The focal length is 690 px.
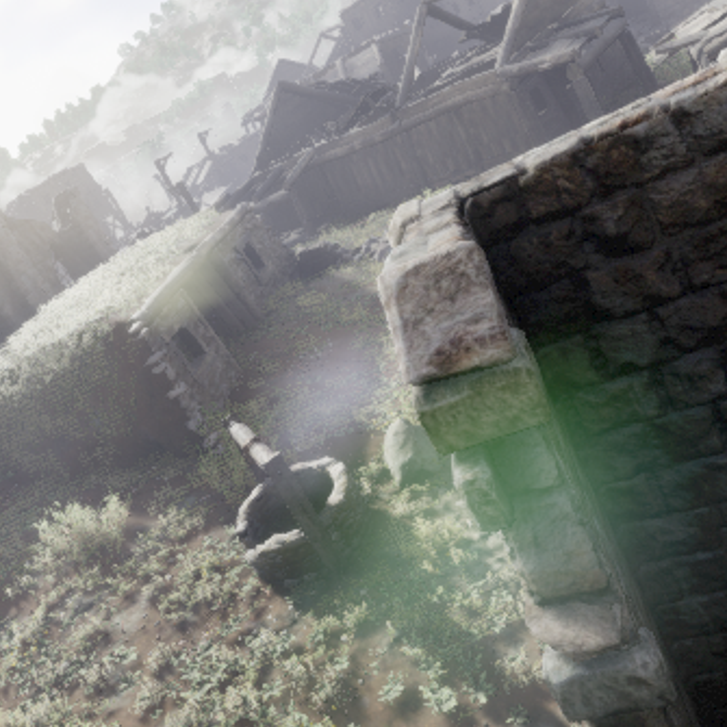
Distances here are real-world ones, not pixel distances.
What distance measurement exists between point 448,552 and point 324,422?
431 centimetres

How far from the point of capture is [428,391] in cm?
362

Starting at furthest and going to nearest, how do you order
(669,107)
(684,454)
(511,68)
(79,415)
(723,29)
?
(511,68) > (723,29) > (79,415) > (684,454) > (669,107)

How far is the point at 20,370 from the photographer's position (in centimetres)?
1481

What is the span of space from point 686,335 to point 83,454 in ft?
39.4

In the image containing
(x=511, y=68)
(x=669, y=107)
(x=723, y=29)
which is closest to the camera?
(x=669, y=107)

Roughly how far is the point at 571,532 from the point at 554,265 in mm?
1854

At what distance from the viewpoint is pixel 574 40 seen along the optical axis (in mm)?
24385

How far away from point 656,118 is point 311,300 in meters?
14.8

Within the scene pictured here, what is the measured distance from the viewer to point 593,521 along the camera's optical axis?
4.15m

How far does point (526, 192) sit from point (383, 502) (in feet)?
23.7

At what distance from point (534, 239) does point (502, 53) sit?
22333 mm

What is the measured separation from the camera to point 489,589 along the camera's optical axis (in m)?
9.08

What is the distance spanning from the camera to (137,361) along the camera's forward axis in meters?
13.3

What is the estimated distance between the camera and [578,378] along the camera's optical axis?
5243 mm

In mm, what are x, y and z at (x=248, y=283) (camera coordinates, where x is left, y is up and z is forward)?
(3205, 2203, 18550)

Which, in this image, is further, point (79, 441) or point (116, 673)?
point (79, 441)

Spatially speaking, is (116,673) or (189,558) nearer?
(116,673)

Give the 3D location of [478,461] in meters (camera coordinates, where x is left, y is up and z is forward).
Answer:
(-0.54, -0.48, 3.62)

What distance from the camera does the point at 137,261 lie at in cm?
1663

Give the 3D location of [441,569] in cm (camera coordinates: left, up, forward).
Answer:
(-93, -267, 953)

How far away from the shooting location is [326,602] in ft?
30.7

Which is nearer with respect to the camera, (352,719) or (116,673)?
(352,719)
